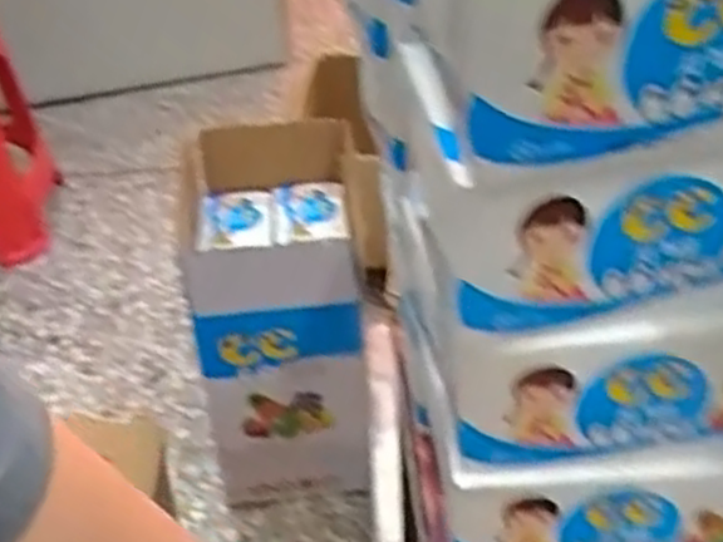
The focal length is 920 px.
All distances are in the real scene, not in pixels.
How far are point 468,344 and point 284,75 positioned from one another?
192.1 centimetres

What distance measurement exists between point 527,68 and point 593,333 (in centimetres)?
11.3

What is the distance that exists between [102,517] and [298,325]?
795 mm

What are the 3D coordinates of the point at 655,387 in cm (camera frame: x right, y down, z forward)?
(10.8, 4.3, 33.5)

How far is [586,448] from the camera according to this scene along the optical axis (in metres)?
0.355

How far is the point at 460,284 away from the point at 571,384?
0.060 meters

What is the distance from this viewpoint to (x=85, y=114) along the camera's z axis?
2.305 metres

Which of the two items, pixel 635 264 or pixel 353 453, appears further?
pixel 353 453

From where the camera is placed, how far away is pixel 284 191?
1.313 m

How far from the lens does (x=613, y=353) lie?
327 millimetres

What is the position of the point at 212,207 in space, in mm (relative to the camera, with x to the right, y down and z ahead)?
(-209, -89, 1309)

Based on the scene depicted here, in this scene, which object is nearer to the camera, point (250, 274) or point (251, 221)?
point (250, 274)

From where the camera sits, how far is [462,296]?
0.313 metres

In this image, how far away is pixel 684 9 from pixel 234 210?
1.093 meters

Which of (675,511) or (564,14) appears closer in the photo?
(564,14)

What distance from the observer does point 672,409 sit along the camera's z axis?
34.2 centimetres

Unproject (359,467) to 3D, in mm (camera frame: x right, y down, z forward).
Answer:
(-3, 283, 1330)

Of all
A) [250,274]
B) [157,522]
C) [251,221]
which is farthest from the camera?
[251,221]

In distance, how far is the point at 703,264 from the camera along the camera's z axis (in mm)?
309

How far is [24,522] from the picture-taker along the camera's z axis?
28.4cm

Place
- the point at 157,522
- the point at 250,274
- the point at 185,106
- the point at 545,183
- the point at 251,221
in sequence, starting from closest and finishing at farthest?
the point at 545,183 < the point at 157,522 < the point at 250,274 < the point at 251,221 < the point at 185,106

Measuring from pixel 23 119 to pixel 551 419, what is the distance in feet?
6.540

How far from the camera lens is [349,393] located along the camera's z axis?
1.262 metres
